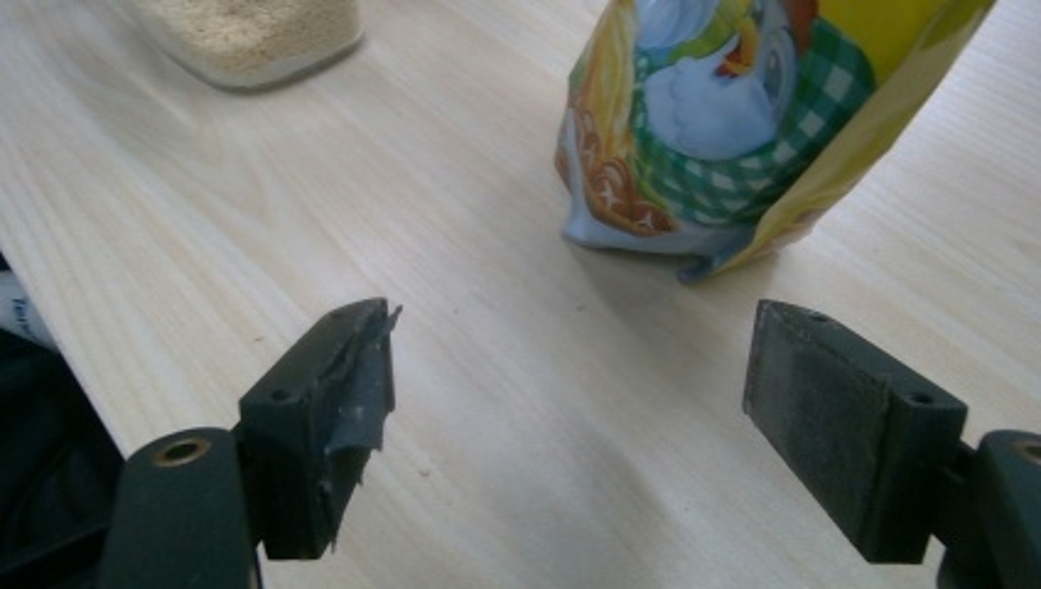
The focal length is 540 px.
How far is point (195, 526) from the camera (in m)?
0.051
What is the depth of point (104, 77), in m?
0.200
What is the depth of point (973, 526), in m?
0.061
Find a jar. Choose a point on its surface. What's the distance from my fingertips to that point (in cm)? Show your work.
Where the fingertips would meet: pixel (561, 325), depth ≈ 11.2 cm
Jar: pixel (246, 42), depth ≈ 18.5 cm
Ahead = object depth - fingertip depth = 18.5 - 11.2 = 7.3 cm
Right of the fingertips ≈ -10.4 cm
Down from the fingertips ≈ -9.4 cm
Distance = √(ahead² + right² + down²) = √(7.3² + (-10.4)² + (-9.4)²) = 15.8 cm
